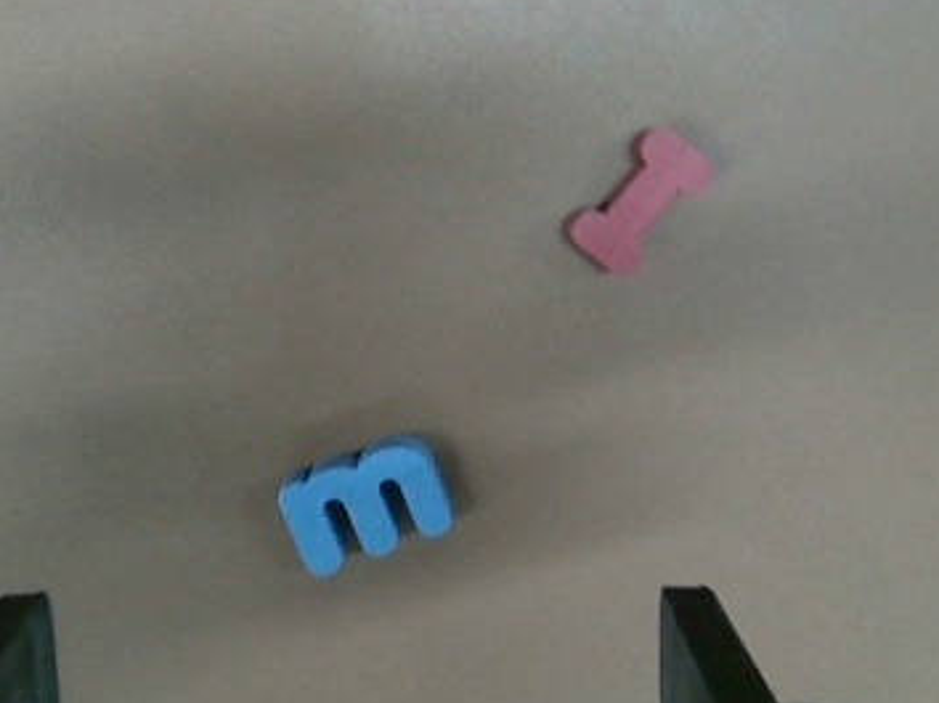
The Euclidean distance from the gripper fingertips to the blue letter is 0.07m.
